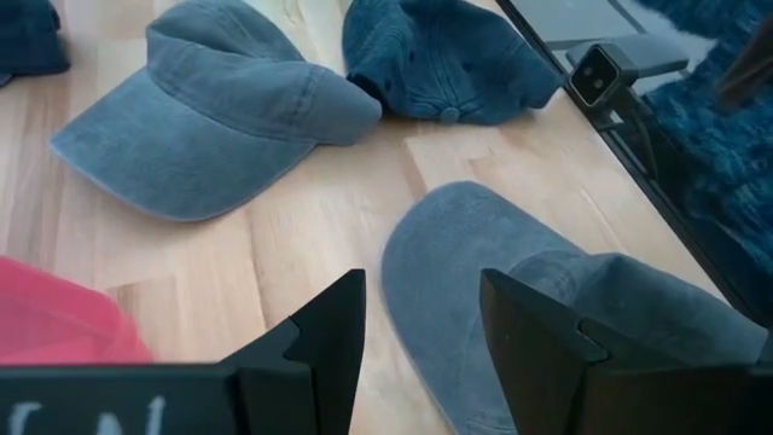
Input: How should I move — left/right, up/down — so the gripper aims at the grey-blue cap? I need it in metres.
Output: Lining up the fingers on the grey-blue cap means moving them 0.129 m left and 0.037 m up.
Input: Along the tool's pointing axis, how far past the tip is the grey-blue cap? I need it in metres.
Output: Counting only the direction the gripper points, the grey-blue cap is ahead of the jaw tips by 0.180 m.
